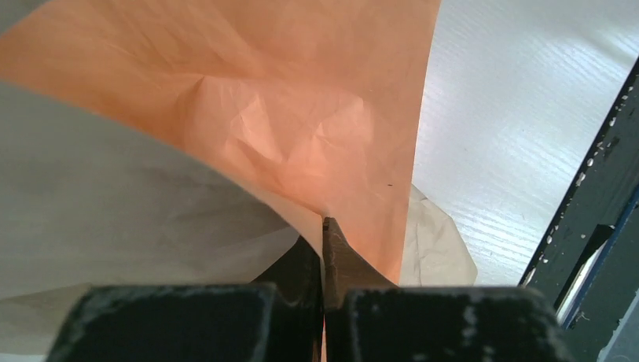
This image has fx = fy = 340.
Input: Based on this photo, what's the distance between pixel (517, 230) and pixel (482, 199)? Use inches. Leave out the unit.
Output: 1.8
Input: Based on this photo, what's the distance between pixel (179, 59) and pixel (70, 105)? Use inches. Leave out the unit.
Output: 2.3
Input: Based on this photo, what's the distance between pixel (204, 118) and pixel (190, 132)? Use inches. Leave out the unit.
Output: 0.5
Input: Checking: how far is pixel (179, 59) from my camera right now? Use inches. Leave out the unit.
Output: 6.9
Input: Quick one: pixel (517, 230) nearer the lens than pixel (190, 132)?
Output: No
Input: depth of pixel (70, 105)
Use inches. Leave out the unit.
Output: 6.8
Input: Which of pixel (343, 176) and pixel (204, 118) is the camera farther from?
Output: pixel (343, 176)
Input: Give me the range from the camera to pixel (482, 199). Use inches. Leave out the unit.
Output: 9.4
